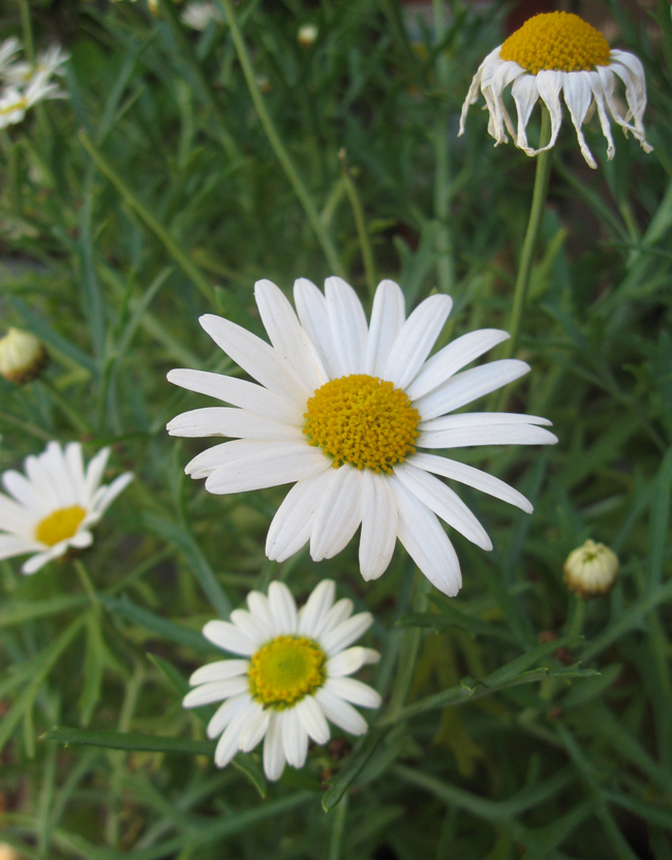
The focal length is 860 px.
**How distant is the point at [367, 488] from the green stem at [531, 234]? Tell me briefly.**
~44 mm

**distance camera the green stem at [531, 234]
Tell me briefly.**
Approximately 123 mm.

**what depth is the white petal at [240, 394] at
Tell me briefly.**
It's roughly 119 mm from the lens.

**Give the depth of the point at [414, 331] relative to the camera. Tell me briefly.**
Its depth is about 128 mm.

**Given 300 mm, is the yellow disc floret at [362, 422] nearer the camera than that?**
Yes

